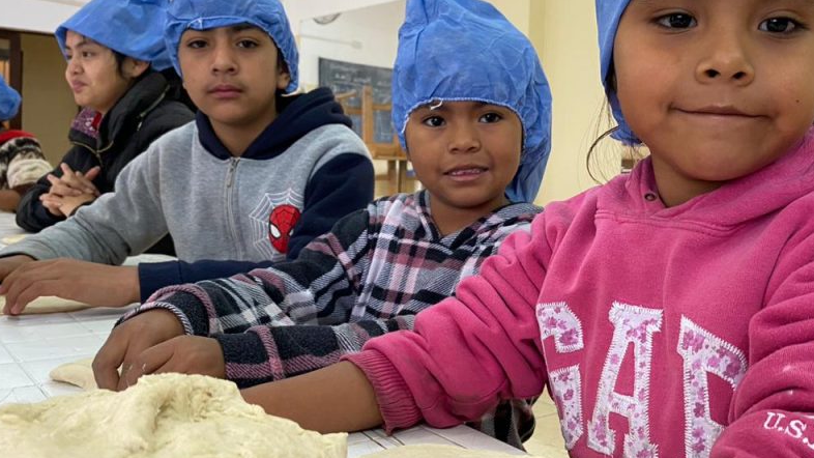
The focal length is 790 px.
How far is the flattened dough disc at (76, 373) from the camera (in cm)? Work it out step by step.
Edges: (49, 375), (94, 375)
Actual span ~ 5.3 cm
Span in the image = 94 - 49 = 45 px
Depth = focal length * actual span / span in the image = 790 * 5.3 / 45 = 93.0 cm
